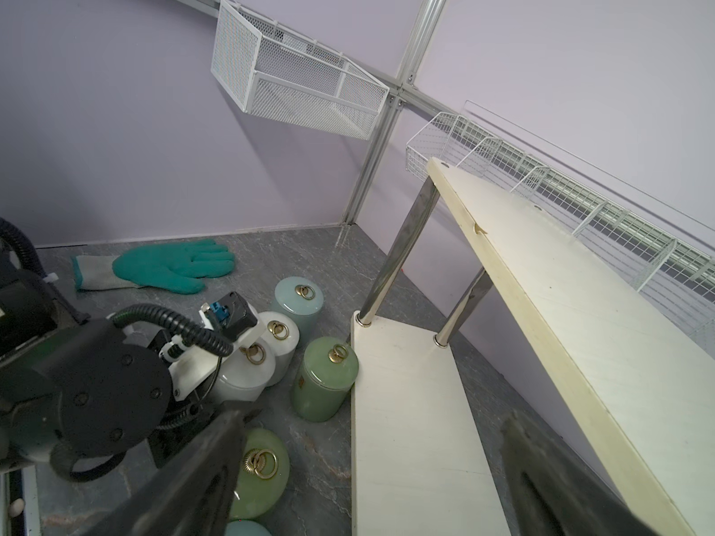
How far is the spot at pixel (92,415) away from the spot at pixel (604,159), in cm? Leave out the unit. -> 70.9
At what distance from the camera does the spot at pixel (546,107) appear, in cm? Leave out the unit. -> 55.6
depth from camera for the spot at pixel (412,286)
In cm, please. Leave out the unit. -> 80.9
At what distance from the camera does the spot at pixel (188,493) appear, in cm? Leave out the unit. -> 7.4
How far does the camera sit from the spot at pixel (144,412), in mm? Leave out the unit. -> 189
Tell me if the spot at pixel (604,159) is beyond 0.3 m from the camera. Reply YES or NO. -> YES.
